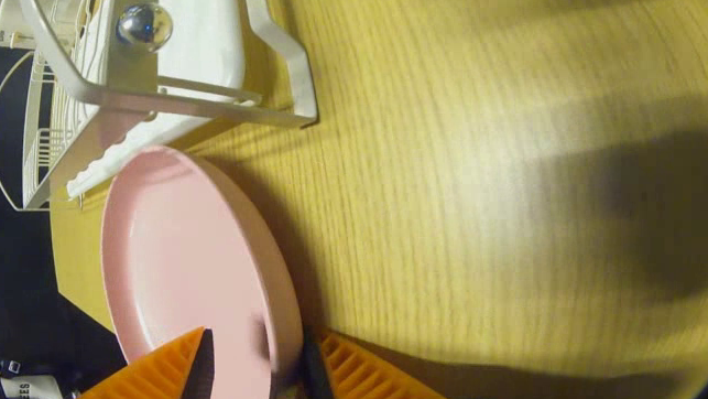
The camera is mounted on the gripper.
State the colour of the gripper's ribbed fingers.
Orange, with black edges
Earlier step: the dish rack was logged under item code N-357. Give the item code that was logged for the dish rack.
The dish rack was logged under item code N-357.
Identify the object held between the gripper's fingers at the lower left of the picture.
It is a pink plate with a raised rim.
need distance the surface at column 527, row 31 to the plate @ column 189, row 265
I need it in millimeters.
209 millimetres
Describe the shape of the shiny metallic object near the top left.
It is round like a ball.
